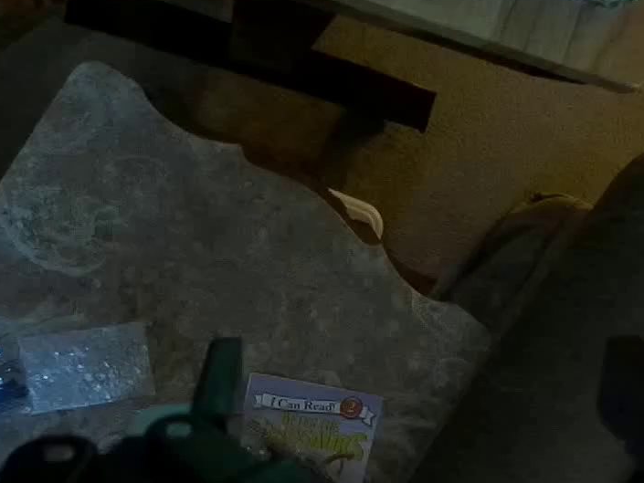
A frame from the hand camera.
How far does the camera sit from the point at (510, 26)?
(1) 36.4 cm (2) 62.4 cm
(2) 62.4 cm
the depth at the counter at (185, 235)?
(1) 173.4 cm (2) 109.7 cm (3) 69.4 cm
(3) 69.4 cm
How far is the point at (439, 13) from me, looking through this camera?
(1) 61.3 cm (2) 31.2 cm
(1) 61.3 cm
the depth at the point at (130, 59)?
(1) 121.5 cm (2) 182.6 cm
(1) 121.5 cm
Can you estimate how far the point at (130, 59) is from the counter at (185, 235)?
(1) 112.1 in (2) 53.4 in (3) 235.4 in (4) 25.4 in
(4) 25.4 in
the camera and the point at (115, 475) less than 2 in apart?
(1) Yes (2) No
(2) No
